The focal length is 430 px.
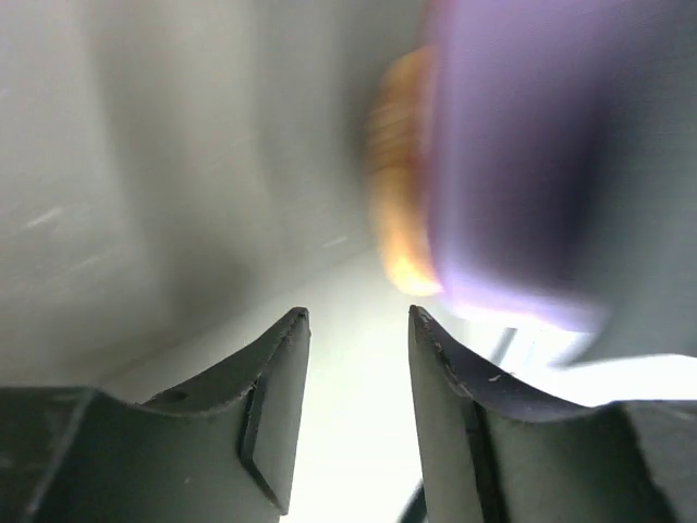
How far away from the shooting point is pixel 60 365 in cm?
9.9

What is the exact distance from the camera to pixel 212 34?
129 millimetres

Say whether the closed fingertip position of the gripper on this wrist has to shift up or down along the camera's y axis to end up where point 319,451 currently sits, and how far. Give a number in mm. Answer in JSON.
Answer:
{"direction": "down", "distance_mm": 67}

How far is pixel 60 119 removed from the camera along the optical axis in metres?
0.096

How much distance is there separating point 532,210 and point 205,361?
0.110m

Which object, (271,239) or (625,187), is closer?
(625,187)

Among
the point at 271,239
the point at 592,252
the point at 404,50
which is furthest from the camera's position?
the point at 404,50

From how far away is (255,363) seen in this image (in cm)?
9.4

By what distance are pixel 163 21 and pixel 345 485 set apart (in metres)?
0.212

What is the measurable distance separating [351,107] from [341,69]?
0.017m

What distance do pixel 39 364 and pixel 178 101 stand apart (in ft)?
0.251

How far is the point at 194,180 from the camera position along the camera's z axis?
0.127 meters

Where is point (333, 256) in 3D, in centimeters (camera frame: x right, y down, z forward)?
(-0.9, -0.3, 19.3)

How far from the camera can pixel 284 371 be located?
0.103 m

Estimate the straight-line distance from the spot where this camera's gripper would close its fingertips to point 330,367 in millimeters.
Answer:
57

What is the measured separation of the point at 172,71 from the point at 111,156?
0.031 m

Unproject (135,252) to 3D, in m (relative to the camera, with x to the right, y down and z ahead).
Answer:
(-0.058, -0.003, 0.113)

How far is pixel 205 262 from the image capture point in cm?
13.3

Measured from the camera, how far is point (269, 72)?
0.495ft

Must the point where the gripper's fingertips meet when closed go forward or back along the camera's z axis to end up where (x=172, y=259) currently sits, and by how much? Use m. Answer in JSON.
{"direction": "back", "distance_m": 0.027}

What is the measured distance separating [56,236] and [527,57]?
0.419 feet

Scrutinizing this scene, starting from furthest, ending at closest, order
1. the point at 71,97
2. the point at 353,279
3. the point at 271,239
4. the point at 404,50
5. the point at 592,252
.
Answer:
the point at 404,50
the point at 353,279
the point at 271,239
the point at 592,252
the point at 71,97

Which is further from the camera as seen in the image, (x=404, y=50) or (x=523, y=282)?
(x=404, y=50)

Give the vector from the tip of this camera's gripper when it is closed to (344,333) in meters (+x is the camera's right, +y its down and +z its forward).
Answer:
(-0.005, 0.015, 0.056)

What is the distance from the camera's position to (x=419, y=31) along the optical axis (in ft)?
0.836

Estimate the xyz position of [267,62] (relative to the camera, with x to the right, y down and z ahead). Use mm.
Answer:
(-31, -70, 149)

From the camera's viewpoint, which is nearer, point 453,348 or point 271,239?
point 453,348
